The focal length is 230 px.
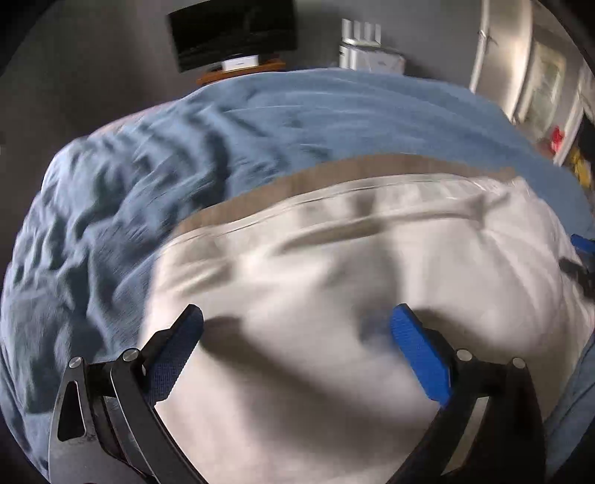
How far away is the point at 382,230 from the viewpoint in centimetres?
13.6

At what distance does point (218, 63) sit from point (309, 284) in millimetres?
1512

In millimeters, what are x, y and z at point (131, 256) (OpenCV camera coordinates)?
(-208, 14, 234)

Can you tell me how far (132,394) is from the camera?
4.3cm

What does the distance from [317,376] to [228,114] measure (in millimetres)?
451

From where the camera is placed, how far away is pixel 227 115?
15.01 inches

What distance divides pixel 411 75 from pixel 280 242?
71.11 inches

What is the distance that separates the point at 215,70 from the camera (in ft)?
3.314

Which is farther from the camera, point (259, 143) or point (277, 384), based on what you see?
point (259, 143)

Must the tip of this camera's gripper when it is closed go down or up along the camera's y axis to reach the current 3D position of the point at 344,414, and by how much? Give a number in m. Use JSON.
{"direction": "down", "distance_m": 0.044}

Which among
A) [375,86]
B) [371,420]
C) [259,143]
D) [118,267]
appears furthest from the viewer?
[375,86]

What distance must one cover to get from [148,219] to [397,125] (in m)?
0.452

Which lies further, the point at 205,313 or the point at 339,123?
the point at 339,123

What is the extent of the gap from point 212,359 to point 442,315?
12.4 centimetres

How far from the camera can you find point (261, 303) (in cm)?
11.4

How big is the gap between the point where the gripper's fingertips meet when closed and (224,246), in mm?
55

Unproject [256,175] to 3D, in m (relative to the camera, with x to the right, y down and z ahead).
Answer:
(-0.055, -0.093, 0.299)

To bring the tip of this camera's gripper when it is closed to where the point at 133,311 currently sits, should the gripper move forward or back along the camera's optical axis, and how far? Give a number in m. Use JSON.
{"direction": "forward", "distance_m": 0.066}

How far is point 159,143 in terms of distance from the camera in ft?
1.139

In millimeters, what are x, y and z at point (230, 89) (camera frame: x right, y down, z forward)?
(-155, -360, 428)

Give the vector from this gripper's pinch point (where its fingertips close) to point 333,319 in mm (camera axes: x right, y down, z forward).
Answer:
(18, 1, -23)

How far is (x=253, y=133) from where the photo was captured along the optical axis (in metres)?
0.346

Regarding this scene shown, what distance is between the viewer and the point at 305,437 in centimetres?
7.8

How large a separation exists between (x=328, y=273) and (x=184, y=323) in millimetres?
75

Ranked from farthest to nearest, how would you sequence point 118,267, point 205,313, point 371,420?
point 118,267
point 205,313
point 371,420

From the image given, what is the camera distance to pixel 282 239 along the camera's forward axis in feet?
0.425

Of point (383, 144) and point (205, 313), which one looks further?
point (383, 144)
